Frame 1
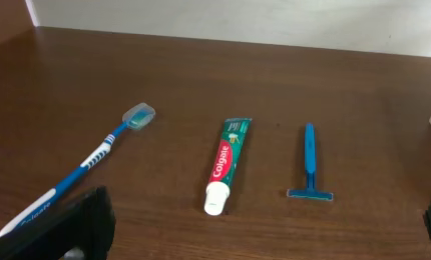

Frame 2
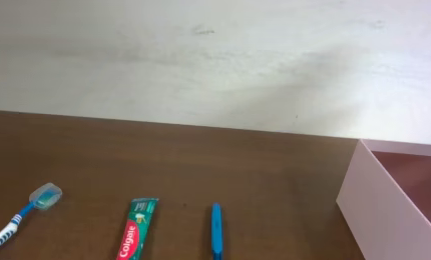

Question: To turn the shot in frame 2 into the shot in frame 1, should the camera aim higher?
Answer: no

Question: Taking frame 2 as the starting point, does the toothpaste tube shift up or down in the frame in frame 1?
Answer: up

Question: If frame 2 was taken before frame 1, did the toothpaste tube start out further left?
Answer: yes

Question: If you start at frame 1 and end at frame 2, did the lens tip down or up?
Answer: up

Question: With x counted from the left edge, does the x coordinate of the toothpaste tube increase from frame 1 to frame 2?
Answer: no

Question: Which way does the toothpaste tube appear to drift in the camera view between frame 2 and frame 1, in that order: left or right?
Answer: right

